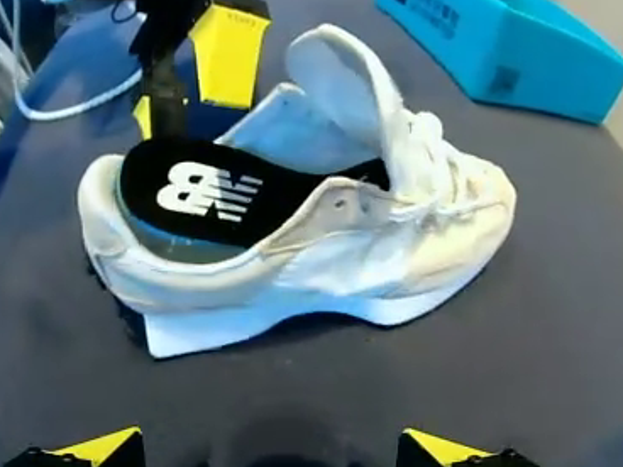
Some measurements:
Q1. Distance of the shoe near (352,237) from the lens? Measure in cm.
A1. Roughly 16.5cm

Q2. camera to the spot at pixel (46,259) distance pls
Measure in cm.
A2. Roughly 24.3cm

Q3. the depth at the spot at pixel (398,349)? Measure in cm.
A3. Roughly 22.0cm

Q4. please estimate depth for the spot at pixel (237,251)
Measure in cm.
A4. Roughly 16.3cm

